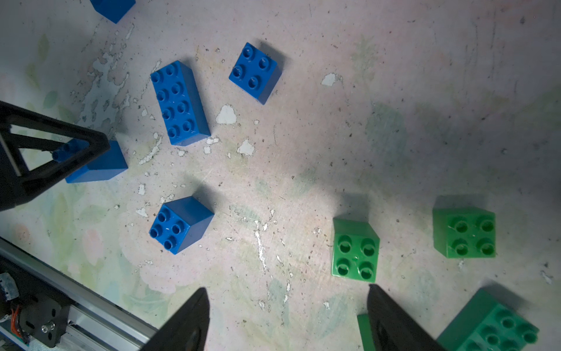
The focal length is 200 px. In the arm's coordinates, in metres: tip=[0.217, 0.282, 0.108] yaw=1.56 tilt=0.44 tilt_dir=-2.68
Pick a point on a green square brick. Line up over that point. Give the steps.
Green square brick: pixel (364, 330)
Where the gripper would land: (305, 230)
Error right in the picture ≈ 0.054 m
Error up in the picture ≈ -0.076 m
Picture right, in the arm's axes = (cos(yaw), sin(yaw)) = (cos(1.56), sin(1.56)) = (0.011, 1.000)
Picture up, in the arm's axes = (-sin(yaw), cos(yaw)) = (-1.000, 0.011)
Move = error right × picture right + error up × picture up = 0.054 × (0.011, 1.000) + (-0.076) × (-1.000, 0.011) = (0.077, 0.053) m
New position = tip + move = (0.217, 0.282) + (0.077, 0.053) = (0.294, 0.335) m
Length of the move = √(0.077² + 0.053²) = 0.093 m
Lined up to begin with (within 0.02 m)? 0.093 ≥ 0.02, so no
